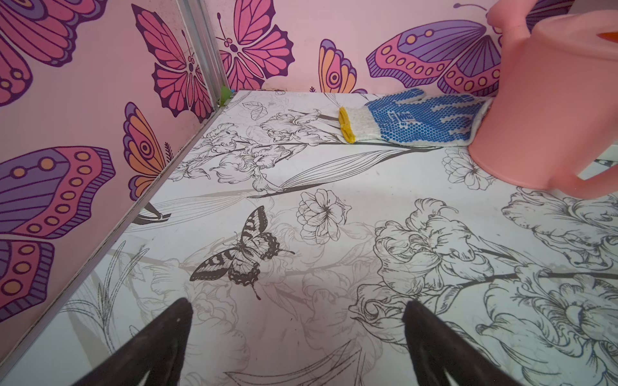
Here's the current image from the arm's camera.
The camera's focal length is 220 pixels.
[INFO] fingertips to the blue-dotted glove at pixel (418, 120) along approach axis: 25.1 cm
[INFO] fingertips to the pink watering can at pixel (541, 109) along approach axis: 13.1 cm
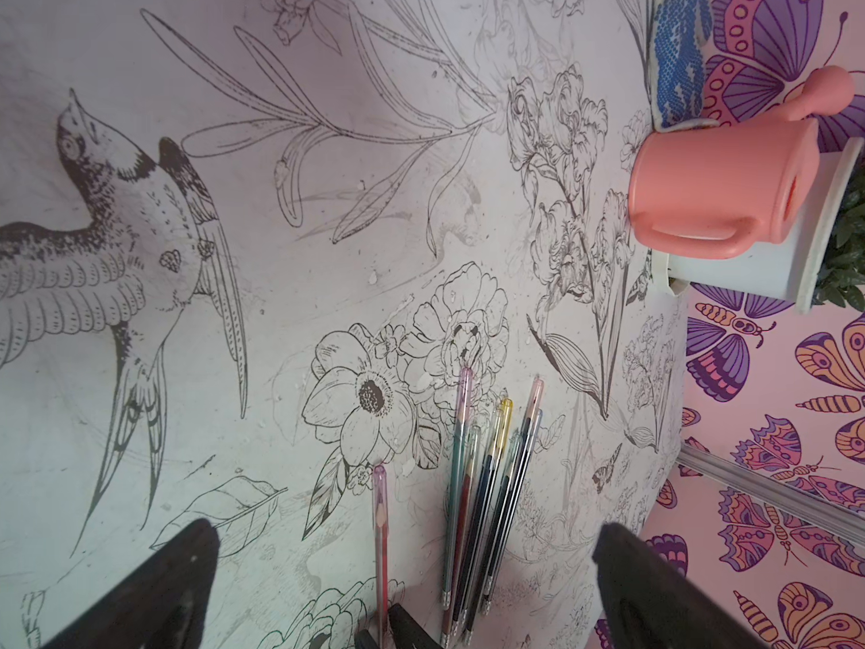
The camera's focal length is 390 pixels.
[INFO] fingertips to the red pencil at pixel (381, 541) along approach axis: 10.9 cm
